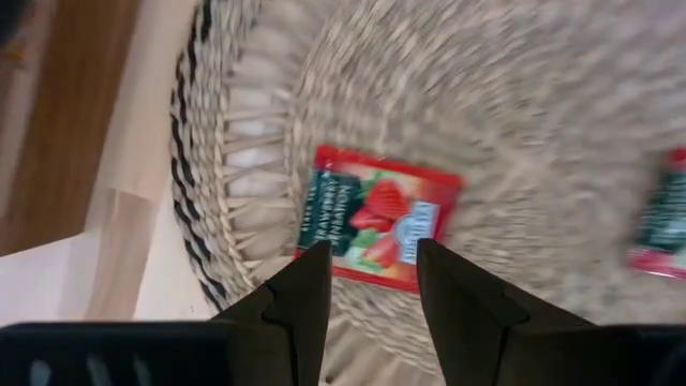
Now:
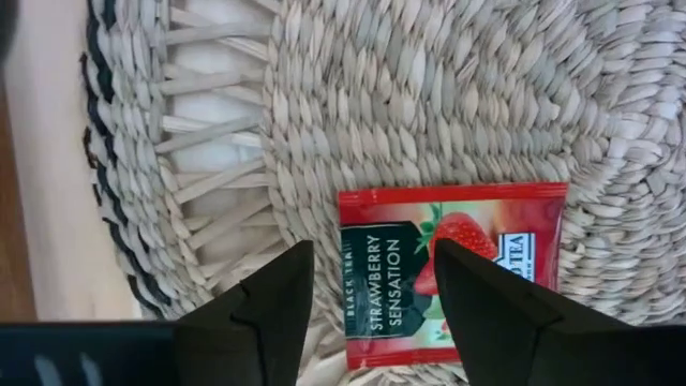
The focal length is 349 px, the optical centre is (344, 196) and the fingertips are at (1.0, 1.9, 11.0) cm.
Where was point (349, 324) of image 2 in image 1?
[302, 237]
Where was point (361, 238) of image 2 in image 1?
[324, 180]
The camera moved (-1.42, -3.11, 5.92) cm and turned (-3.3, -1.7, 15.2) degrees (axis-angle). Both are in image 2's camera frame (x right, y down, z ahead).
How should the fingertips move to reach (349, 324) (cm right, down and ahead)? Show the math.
Same point in image 1: (302, 237)
Lens distortion: small
With the camera's turn undone = (302, 237) rotated by (3.3, 1.7, -15.2) degrees = (322, 225)
Shift in y = 225 - 324 = -99 px
Pixels from centre = 225 - 196 = 29 px
Depth = (focal length · move down - pixels from centre · move ahead) / shift = (349 · (-3.11) - 29 · 5.92) / (-99) = (-1085.39 - 171.68) / (-99) = -1257.07 / (-99) = 12.7 cm
Right of the camera = (x - centre x) · depth / focal length = (349 - 344) · 12.7 / 349 = 0.2 cm
Down from the camera = (y - centre y) · depth / focal length = (324 - 196) · 12.7 / 349 = 4.7 cm
Offset = (right, down, depth) - fingertips = (0.2, 4.7, 12.7) - (1.0, 1.9, 11.0) = (-0.8, 2.8, 1.7) cm
Would the fingertips close on that exact spot? no
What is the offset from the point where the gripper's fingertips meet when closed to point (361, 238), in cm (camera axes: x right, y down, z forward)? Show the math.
Same point in image 1: (324, 180)
Lens distortion: small
With the camera's turn undone = (324, 180) rotated by (3.3, 1.7, -15.2) degrees = (328, 165)
Shift in y = 165 - 238 = -73 px
Pixels from centre = 165 - 196 = -31 px
Depth = (focal length · move down - pixels from centre · move ahead) / shift = (349 · (-3.11) - (-31) · 5.92) / (-73) = (-1085.39 - (-183.52)) / (-73) = -901.87 / (-73) = 12.4 cm
Right of the camera = (x - centre x) · depth / focal length = (361 - 344) · 12.4 / 349 = 0.6 cm
Down from the camera = (y - centre y) · depth / focal length = (238 - 196) · 12.4 / 349 = 1.5 cm
Offset = (right, down, depth) - fingertips = (0.6, 1.5, 12.4) - (1.0, 1.9, 11.0) = (-0.4, -0.4, 1.4) cm
Would the fingertips close on that exact spot? no
